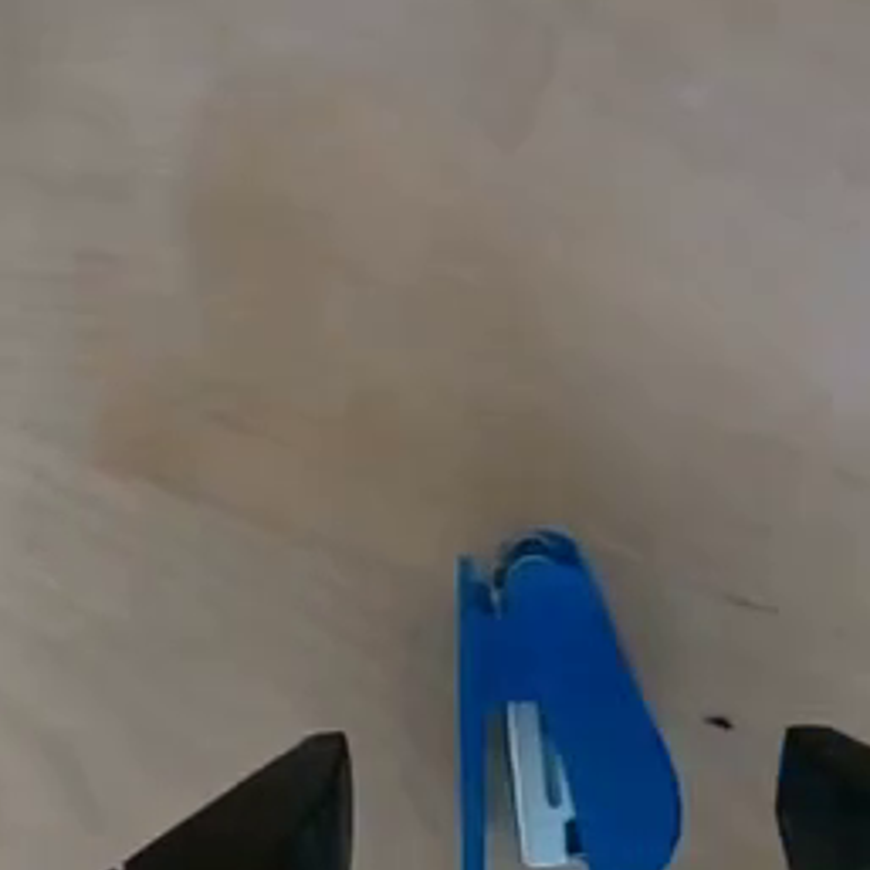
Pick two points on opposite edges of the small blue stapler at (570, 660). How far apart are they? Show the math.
True span ≈ 3.6 cm
Edge pixels: (570, 539), (570, 864)
Span in the image = 864 - 539 = 325 px
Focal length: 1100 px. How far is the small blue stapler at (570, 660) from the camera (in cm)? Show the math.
Distance from the camera = focal length * true span / span in the image = 1100 * 3.6 / 325 = 12.2 cm
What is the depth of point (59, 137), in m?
0.11
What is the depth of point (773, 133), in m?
0.11
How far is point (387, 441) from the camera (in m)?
0.12
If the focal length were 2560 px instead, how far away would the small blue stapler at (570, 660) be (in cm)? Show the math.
Distance from the camera = focal length * true span / span in the image = 2560 * 3.6 / 325 = 28.4 cm
